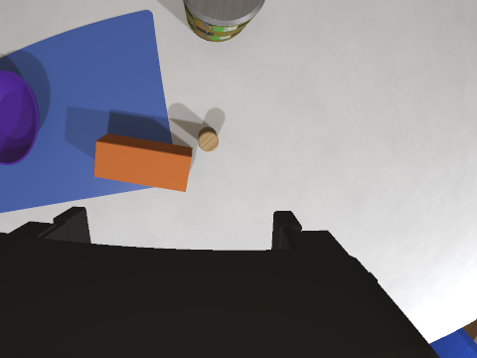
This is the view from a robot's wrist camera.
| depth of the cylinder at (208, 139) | 316 mm |
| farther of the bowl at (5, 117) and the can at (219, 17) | the bowl |
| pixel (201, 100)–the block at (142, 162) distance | 104 mm |
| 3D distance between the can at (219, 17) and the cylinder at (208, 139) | 144 mm |
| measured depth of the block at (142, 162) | 304 mm |
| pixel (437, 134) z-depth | 399 mm |
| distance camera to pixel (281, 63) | 330 mm |
